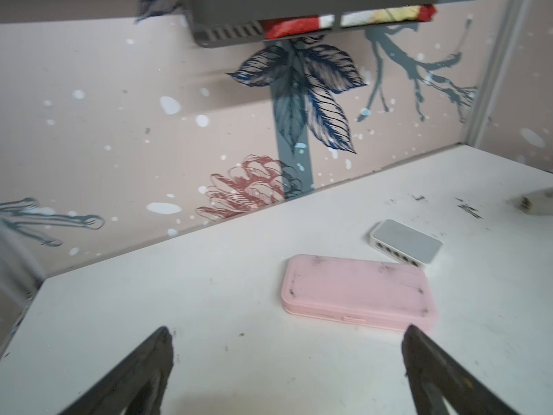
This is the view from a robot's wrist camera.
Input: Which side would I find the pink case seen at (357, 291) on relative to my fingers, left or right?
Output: Right.
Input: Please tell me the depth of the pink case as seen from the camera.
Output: 32.6 centimeters.
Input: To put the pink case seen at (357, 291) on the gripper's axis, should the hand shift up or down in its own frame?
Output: Down.
